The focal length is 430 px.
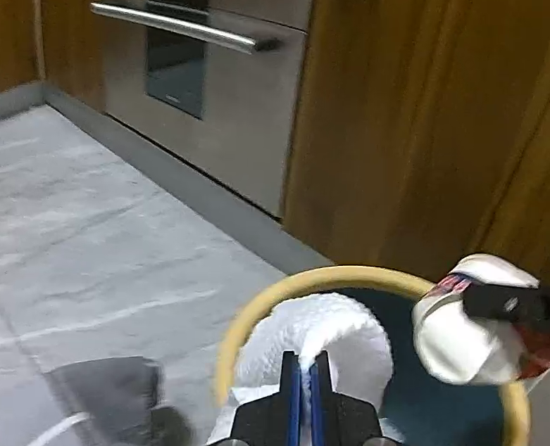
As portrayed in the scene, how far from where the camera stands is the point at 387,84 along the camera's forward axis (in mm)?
488

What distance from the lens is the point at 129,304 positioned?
2.259 feet

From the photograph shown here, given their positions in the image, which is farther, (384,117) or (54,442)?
(384,117)

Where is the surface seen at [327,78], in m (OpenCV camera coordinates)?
(0.067, -0.190, 0.542)

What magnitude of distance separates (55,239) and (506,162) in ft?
2.61

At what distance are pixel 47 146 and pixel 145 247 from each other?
56.5cm

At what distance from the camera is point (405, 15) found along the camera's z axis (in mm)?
434

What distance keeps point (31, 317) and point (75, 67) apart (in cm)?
72.9

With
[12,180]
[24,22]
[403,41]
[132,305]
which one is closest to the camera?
[403,41]

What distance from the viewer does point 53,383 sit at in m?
0.31

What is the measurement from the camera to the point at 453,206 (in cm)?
48.9

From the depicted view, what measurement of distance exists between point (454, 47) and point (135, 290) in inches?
23.96

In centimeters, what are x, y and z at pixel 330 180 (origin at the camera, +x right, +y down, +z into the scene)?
(7.8, -6.1, 61.0)

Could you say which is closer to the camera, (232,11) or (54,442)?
(54,442)

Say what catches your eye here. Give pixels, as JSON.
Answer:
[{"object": "crumpled white paper towel", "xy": [328, 335]}]

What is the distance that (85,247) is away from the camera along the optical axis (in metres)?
0.79

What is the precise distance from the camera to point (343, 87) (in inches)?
20.96

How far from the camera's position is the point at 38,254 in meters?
0.76
